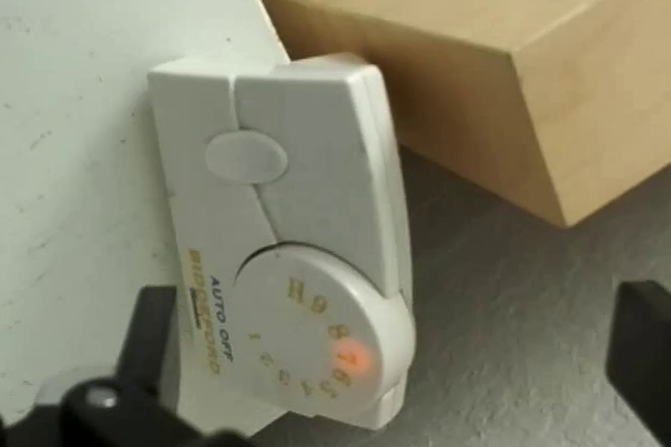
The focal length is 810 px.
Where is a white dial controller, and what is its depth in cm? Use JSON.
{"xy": [280, 154], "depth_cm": 20.9}
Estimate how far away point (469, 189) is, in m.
0.433
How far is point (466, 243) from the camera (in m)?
0.405
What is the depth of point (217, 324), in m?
0.252
